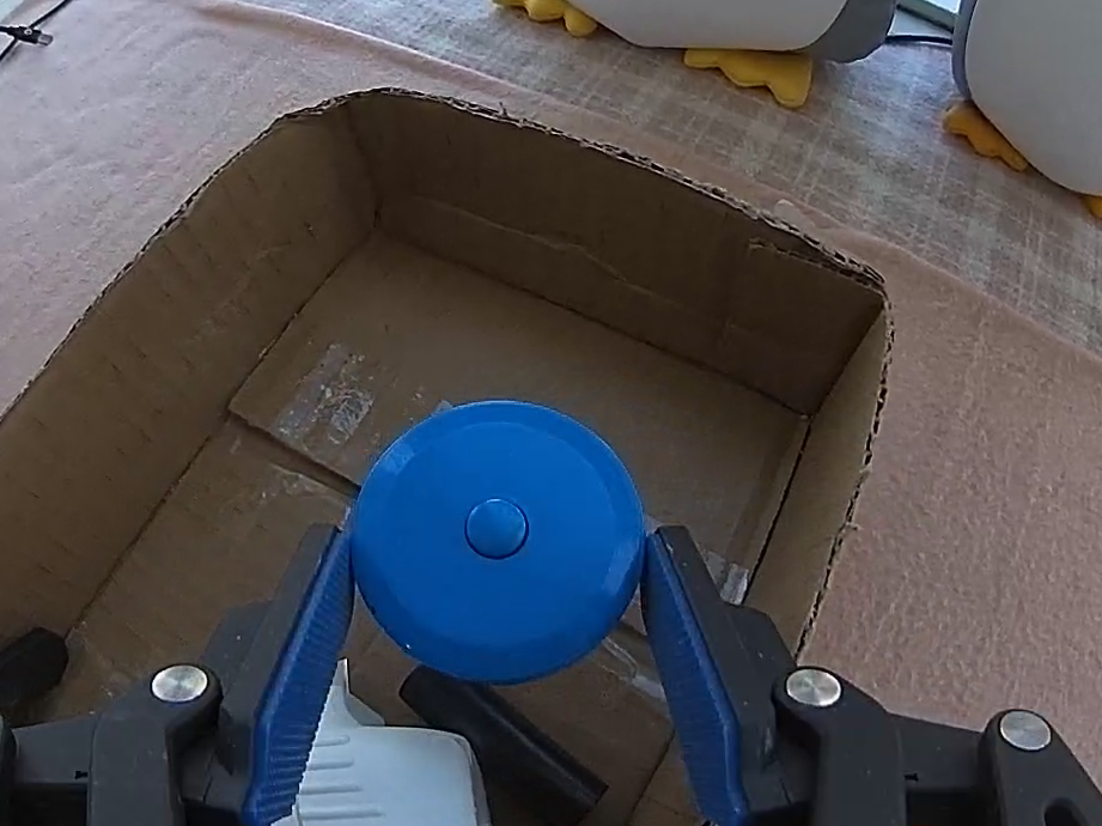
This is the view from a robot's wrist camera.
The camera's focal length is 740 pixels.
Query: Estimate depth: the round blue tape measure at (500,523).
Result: Seen from the camera, the round blue tape measure at (500,523) lies at a depth of 113 mm.
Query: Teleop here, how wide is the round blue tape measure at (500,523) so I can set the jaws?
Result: Width-wise, the round blue tape measure at (500,523) comes in at 47 mm.
